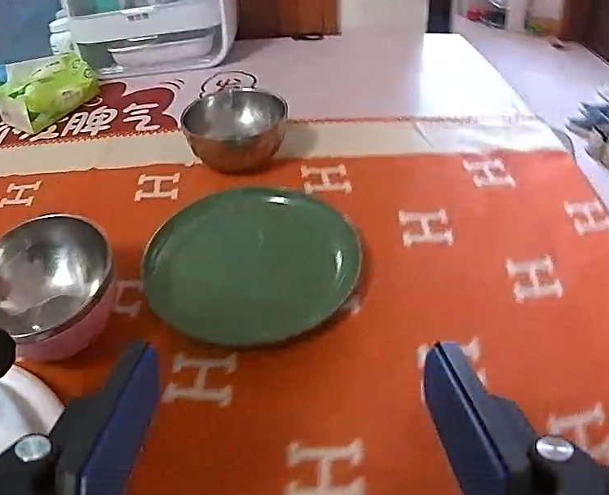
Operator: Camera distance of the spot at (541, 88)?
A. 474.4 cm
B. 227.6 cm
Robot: B. 227.6 cm
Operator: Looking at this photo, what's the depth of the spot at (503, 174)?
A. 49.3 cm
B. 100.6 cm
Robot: A. 49.3 cm
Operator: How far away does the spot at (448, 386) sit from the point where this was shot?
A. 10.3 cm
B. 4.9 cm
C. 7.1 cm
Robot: A. 10.3 cm
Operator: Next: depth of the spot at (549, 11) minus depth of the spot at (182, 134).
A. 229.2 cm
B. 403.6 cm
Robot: A. 229.2 cm
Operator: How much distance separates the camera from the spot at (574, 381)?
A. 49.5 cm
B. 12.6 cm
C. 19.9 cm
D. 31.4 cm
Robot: D. 31.4 cm
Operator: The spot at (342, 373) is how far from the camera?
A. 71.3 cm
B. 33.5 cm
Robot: B. 33.5 cm
